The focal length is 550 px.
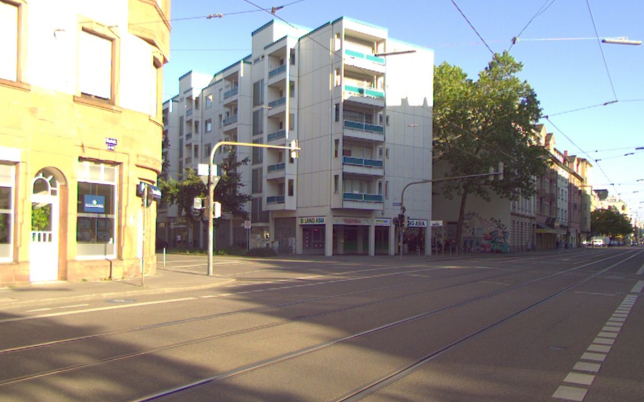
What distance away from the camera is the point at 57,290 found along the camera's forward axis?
12217 mm

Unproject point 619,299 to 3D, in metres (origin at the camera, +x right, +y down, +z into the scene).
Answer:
(6.79, 2.19, 13.12)

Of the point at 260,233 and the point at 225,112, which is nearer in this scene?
the point at 260,233

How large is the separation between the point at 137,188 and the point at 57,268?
374 cm

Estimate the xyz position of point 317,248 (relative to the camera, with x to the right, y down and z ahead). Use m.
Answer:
(-0.50, 4.09, 49.39)

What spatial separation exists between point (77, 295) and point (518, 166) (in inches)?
2067

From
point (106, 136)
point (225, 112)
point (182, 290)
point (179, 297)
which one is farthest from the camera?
point (225, 112)

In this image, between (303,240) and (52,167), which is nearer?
(52,167)

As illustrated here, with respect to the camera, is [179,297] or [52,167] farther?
[52,167]

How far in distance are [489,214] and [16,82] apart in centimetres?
5671

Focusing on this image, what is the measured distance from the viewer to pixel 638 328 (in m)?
9.00

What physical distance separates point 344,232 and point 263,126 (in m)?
16.6

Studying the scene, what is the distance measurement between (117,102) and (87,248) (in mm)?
4357

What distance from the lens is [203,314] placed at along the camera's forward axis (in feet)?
31.3

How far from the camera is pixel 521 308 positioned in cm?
1148

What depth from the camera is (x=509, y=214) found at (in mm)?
63986

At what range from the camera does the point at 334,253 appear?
41.0 meters

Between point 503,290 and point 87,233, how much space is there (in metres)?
13.6

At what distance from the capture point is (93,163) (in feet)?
54.4

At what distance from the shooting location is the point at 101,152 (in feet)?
52.4

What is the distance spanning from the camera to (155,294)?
12.2m

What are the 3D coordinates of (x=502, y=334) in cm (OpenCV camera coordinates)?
(266, 191, 832)

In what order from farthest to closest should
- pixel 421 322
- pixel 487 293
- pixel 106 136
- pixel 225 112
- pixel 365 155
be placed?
pixel 225 112
pixel 365 155
pixel 106 136
pixel 487 293
pixel 421 322
